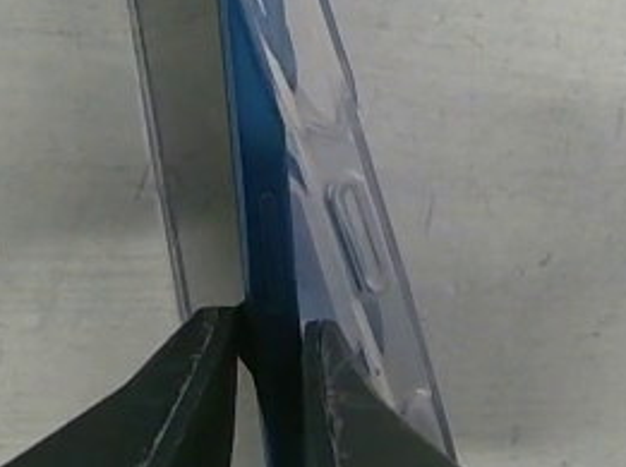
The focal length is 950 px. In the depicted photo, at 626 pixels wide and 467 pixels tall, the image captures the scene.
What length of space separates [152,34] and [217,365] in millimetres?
86

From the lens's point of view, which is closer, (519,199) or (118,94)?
(118,94)

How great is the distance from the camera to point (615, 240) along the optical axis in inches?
9.44

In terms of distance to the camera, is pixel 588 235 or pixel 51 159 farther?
pixel 588 235

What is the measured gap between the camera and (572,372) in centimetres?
25.2

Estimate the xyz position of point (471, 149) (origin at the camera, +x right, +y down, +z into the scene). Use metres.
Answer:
(0.037, -0.020, 0.219)

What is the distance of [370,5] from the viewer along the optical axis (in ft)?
0.657

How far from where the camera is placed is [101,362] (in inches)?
8.42

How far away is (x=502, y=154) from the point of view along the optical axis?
0.222 meters

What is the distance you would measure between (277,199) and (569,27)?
0.113 m

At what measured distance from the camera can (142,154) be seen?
19.9cm

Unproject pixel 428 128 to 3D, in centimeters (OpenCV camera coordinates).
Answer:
(2.6, -2.4, 21.5)

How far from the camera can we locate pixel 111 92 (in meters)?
0.192

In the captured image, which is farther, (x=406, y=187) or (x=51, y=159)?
(x=406, y=187)

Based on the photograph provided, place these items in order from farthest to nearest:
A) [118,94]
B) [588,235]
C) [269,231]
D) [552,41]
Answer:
[588,235]
[552,41]
[118,94]
[269,231]

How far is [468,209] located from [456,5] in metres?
0.048

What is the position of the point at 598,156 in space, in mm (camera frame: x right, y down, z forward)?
(69, -19, 229)

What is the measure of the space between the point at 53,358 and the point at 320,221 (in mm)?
101

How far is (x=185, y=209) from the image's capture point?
0.193 meters

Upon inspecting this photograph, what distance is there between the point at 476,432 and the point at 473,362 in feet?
0.070

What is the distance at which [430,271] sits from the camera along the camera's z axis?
0.749 feet

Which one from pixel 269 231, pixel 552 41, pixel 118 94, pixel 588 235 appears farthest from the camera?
pixel 588 235
